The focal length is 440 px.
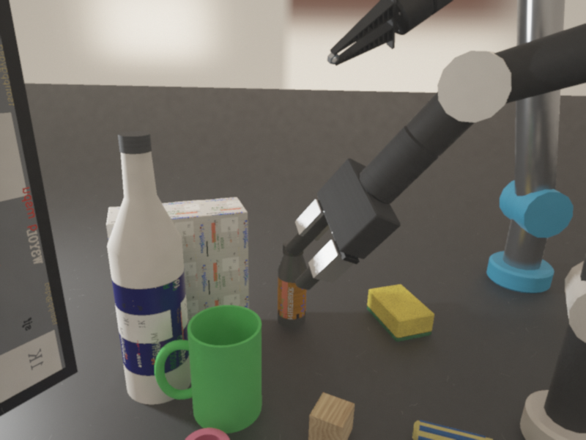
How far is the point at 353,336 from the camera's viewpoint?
63.4 cm

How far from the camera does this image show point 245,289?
1.911ft

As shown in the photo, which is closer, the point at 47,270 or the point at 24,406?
the point at 47,270

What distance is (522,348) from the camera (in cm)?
61.7

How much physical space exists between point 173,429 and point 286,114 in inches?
98.66

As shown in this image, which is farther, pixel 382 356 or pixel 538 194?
pixel 538 194

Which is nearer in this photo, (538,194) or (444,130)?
(444,130)

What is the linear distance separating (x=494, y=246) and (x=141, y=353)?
761mm

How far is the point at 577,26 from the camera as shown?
0.359 meters

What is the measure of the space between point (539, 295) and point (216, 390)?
1.925ft

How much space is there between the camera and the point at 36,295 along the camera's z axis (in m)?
0.317

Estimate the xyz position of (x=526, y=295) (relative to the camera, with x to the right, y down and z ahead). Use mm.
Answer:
(398, 129, 754)

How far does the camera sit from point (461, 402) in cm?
51.8

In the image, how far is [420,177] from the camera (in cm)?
145.7

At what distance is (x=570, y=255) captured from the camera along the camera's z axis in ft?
2.992

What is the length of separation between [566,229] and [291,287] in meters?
0.784

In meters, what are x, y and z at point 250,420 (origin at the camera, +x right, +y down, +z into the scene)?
(-0.046, 0.217, 0.479)
